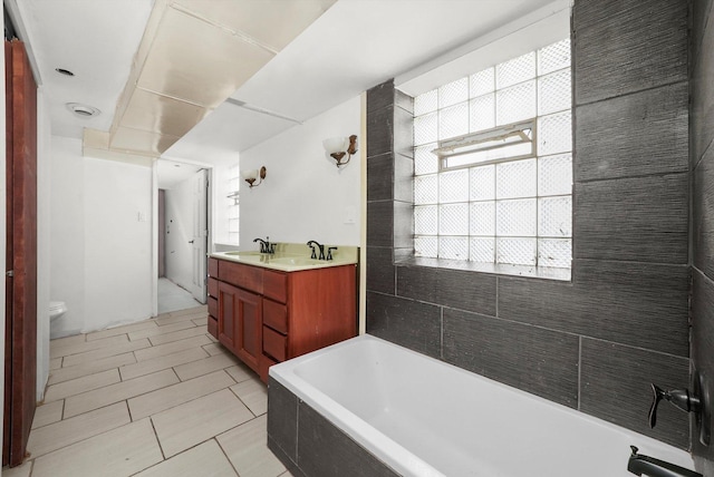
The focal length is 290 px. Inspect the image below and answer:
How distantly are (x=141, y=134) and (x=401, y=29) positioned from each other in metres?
2.51

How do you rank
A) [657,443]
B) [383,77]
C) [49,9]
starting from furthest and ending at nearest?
[383,77], [49,9], [657,443]

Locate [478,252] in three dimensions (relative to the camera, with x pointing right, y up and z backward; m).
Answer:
(0.76, -0.09, -1.83)

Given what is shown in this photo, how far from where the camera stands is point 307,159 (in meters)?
2.74

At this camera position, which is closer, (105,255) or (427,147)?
(427,147)

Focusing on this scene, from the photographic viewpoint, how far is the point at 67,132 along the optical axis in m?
2.99

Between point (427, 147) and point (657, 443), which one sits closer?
point (657, 443)

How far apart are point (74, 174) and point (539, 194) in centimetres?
441

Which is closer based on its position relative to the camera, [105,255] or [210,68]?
[210,68]

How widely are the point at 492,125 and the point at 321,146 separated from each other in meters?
1.42

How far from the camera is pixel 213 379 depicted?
225 centimetres

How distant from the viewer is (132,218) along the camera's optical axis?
3.64 meters

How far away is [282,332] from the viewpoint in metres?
1.93

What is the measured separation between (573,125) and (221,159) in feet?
13.2

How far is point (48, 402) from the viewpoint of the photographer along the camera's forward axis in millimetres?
1929

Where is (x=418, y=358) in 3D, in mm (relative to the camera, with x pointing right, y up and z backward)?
(371, -718, -1756)

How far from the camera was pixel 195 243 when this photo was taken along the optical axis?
15.9 feet

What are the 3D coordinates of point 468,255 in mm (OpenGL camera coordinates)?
(713, -111, -1885)

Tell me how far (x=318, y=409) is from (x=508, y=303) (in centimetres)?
101

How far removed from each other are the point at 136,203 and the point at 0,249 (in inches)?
118

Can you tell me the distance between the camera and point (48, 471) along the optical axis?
1379mm

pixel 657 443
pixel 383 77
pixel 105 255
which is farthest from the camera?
pixel 105 255

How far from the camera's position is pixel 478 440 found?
142 centimetres
